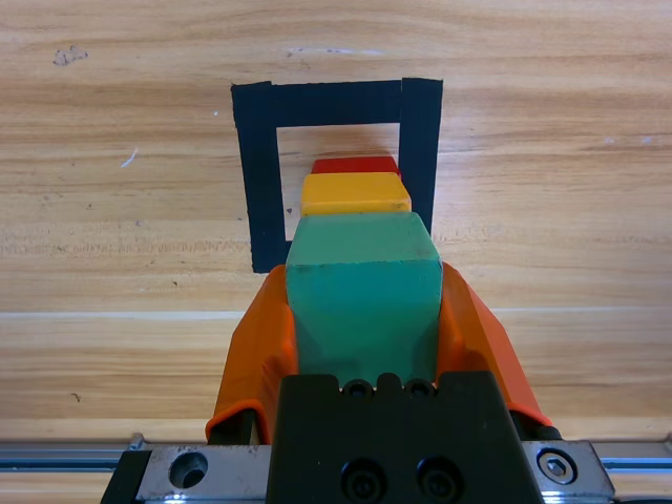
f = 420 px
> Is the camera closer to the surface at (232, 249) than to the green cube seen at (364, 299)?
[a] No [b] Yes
[a]
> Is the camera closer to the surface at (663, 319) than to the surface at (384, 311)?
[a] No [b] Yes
[a]
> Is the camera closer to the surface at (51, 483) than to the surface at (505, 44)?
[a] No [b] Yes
[a]
